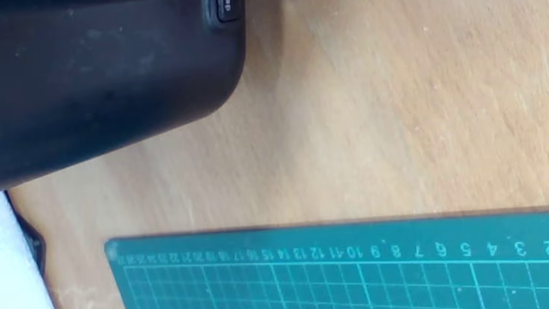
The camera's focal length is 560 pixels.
Q1. How much distance lies between the spot at [300, 158] and the spot at [350, 198], point to point? I need it in millimeters. Just the number.
A1. 42

Q2. Looking at this photo, what's the depth of the spot at [531, 159]? I need it in millimeters. Just the number.
A2. 276

Q3. What's the depth to the spot at [492, 283]? I need it in millimeters. Just the number.
A3. 306

